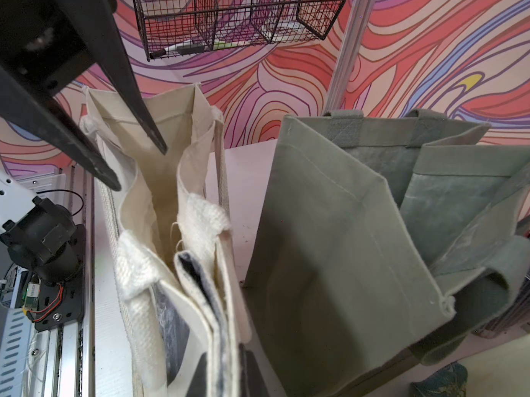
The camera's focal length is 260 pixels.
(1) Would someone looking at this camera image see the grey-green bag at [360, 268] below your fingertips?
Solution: Nope.
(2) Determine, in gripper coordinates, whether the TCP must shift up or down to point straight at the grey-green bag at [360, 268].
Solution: You'd move down.
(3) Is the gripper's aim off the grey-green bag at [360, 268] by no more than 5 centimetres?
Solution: Nope
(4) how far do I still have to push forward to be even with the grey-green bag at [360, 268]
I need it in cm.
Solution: Looks like 10.6 centimetres.
